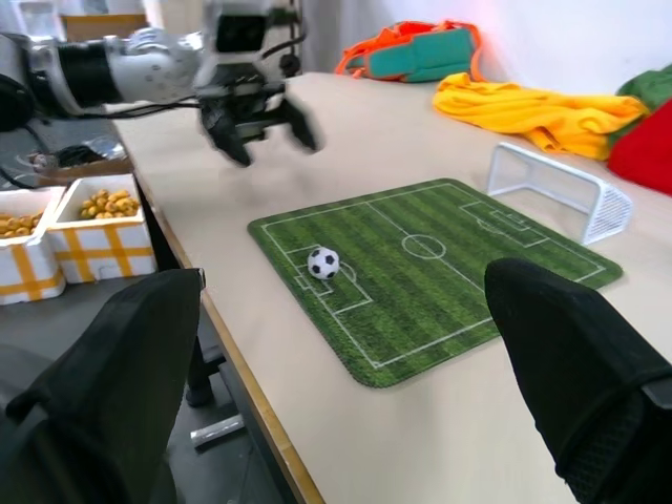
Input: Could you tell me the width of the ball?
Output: 22 millimetres
